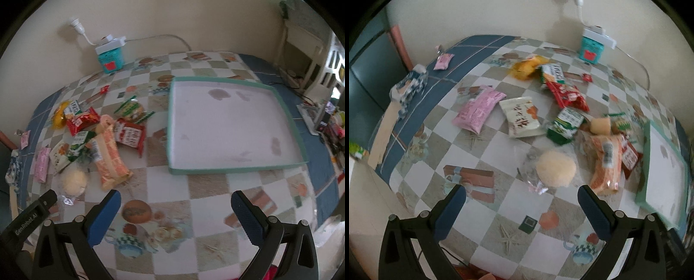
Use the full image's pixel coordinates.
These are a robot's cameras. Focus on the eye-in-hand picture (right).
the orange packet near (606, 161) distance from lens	7.3 in
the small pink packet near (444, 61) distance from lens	13.0 in
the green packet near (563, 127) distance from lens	9.1 in
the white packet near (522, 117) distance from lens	9.7 in
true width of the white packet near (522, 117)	2.4 in
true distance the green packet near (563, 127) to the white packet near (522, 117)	3.1 in
